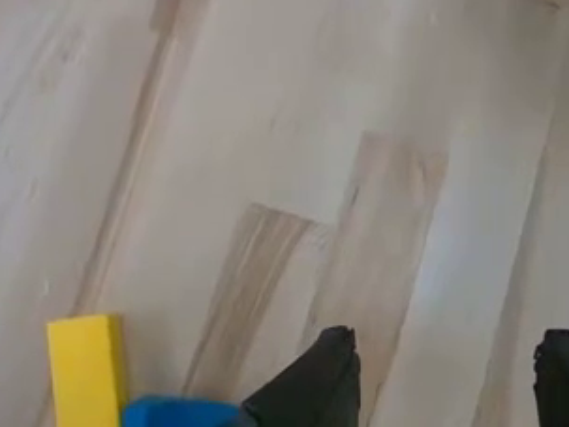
**Question:** camera to pixel <506, 110> distance pls
**Answer:** roughly 28.8 centimeters

**Question:** For this image, is pixel <160, 330> less than 20 centimeters away from the camera?
**Answer:** no

**Question:** Give me the depth of pixel <173, 12>.
**Answer:** roughly 30.5 centimeters

